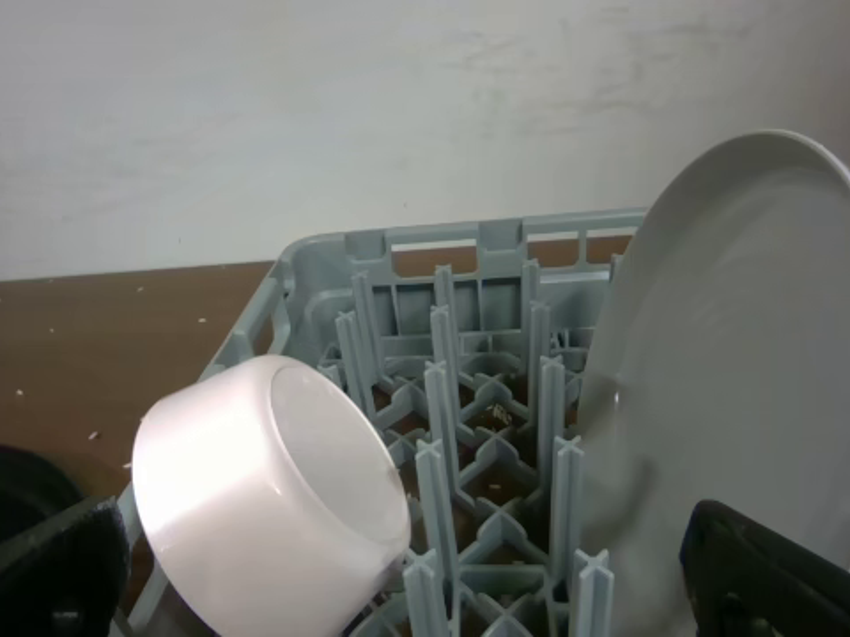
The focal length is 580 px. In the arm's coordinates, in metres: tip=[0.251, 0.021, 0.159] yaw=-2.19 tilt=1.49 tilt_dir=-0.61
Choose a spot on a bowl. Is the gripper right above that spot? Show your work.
Bowl: at (270, 487)
Going straight down, the gripper lands: below the picture
Offset right in the picture ≈ -0.051 m
Offset up in the picture ≈ 0.072 m
Picture right, in the arm's axes = (cos(yaw), sin(yaw)) = (cos(-2.19), sin(-2.19)) = (-0.580, -0.814)
Picture up, in the arm's axes = (-sin(yaw), cos(yaw)) = (0.814, -0.580)
Move = offset right · picture right + offset up · picture up = -0.051 · (-0.580, -0.814) + 0.072 · (0.814, -0.580) = (0.088, 0.000) m
Goal = tip + move = (0.251, 0.021) + (0.088, 0.000) = (0.339, 0.021) m
Distance to move = √(0.088² + 0.000²) = 0.088 m
Lined up (within 0.02 m)? 0.088 ≥ 0.02, so no
